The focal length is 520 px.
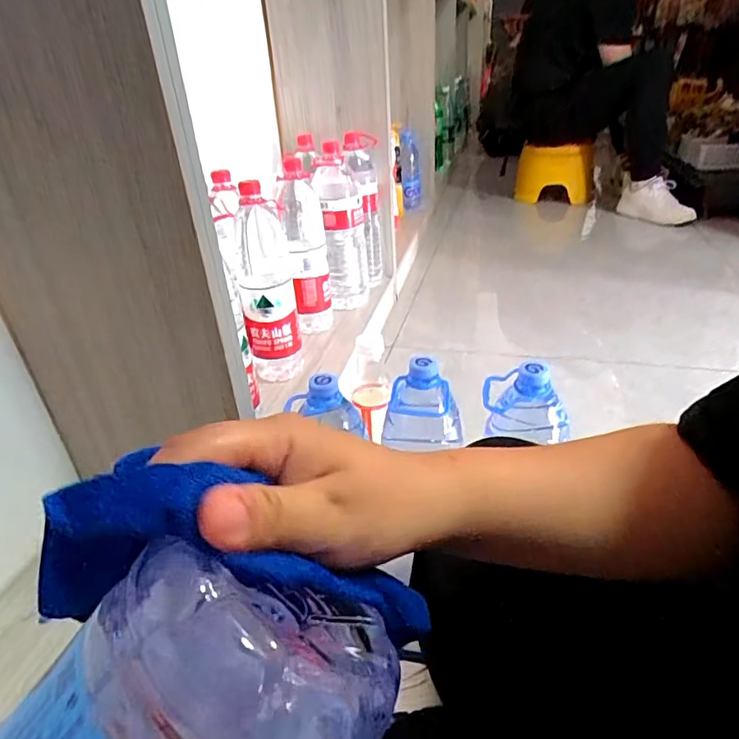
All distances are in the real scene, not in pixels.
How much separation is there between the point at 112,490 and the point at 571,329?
108.3 centimetres

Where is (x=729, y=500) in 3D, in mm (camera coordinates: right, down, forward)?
(200, 73, 288)

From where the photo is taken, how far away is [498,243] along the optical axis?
1.824 metres

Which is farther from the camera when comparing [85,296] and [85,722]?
[85,296]

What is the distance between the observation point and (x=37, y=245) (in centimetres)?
48.1

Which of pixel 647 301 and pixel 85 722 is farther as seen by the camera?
pixel 647 301

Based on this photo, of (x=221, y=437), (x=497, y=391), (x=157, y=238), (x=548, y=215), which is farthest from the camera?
(x=548, y=215)

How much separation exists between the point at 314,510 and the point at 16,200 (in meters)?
0.447

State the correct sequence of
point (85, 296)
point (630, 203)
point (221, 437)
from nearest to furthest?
point (221, 437)
point (85, 296)
point (630, 203)

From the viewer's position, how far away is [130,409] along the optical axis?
562 millimetres

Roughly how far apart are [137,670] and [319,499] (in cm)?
7.5

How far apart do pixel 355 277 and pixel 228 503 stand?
936 millimetres

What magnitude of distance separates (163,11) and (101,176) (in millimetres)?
135

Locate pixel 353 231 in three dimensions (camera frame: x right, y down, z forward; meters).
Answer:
(-0.032, -0.272, 1.023)

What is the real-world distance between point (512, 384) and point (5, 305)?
1.759 ft

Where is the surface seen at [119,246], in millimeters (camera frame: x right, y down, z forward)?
(-225, -110, 466)

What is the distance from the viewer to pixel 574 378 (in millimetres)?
931

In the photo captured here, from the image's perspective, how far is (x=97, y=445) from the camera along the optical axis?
0.586m

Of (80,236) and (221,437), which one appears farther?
(80,236)

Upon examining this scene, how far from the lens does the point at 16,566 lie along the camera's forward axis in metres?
0.553

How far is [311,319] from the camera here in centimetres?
103.3

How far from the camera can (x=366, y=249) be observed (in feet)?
3.584

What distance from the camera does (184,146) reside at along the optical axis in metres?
0.405
